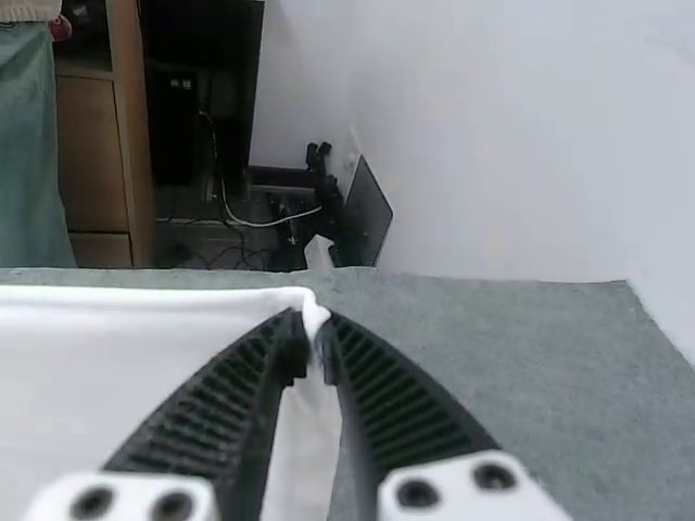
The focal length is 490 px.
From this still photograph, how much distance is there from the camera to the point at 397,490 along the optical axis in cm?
7.4

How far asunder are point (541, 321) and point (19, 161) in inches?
36.21

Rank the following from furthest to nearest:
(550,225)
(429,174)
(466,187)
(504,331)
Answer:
(429,174) > (466,187) > (550,225) > (504,331)

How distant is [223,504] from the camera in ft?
0.247

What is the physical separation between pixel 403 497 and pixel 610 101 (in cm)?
58.9

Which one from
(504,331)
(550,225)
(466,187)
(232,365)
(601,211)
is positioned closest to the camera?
(232,365)

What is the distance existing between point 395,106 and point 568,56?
58.6 centimetres

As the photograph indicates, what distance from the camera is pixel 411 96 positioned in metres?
1.084

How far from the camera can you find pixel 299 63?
1.669 meters

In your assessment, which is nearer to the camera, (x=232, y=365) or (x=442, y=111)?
(x=232, y=365)

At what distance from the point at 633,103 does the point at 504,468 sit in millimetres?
555

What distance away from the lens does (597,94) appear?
0.566 meters

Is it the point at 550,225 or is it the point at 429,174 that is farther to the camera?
the point at 429,174

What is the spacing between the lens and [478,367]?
404 millimetres

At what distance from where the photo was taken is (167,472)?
80mm

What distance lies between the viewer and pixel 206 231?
1688 millimetres

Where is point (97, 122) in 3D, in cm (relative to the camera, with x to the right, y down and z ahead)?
(-54.3, -29.2, 110.2)

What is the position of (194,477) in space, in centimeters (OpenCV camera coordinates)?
(-2.3, 3.6, 7.9)

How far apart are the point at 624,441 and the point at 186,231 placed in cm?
150.3

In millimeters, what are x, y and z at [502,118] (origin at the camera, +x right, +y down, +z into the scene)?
(244, -204, 749)

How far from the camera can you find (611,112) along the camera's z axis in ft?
1.786

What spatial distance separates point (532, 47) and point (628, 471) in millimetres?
550

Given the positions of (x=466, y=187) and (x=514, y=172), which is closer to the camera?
(x=514, y=172)
